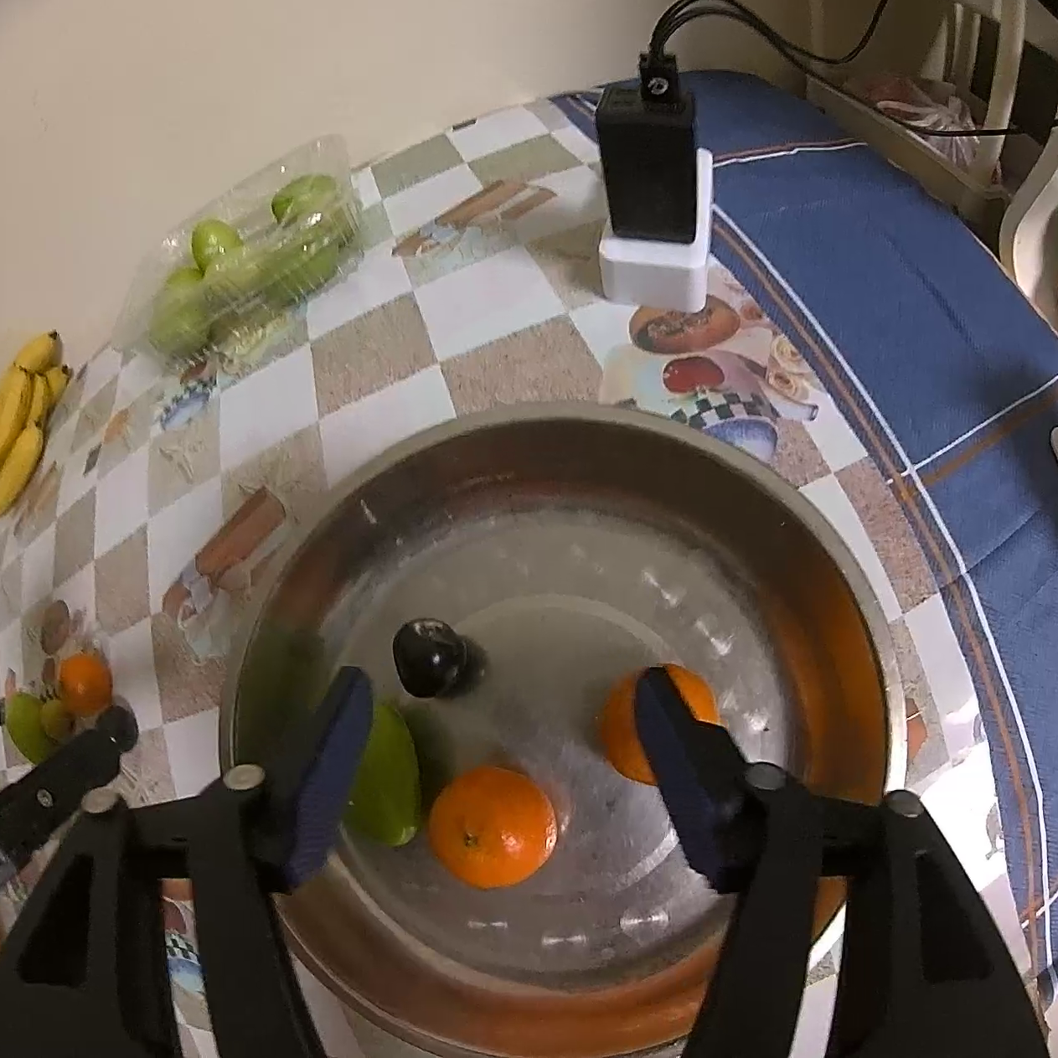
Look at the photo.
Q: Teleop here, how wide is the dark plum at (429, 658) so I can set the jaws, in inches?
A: roughly 1.1 inches
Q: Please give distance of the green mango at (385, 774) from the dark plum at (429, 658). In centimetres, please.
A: roughly 4.2 centimetres
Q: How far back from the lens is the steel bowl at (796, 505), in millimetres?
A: roughly 139 millimetres
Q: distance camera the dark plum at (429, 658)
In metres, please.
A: roughly 0.168 metres
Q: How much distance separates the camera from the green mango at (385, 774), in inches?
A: roughly 6.0 inches
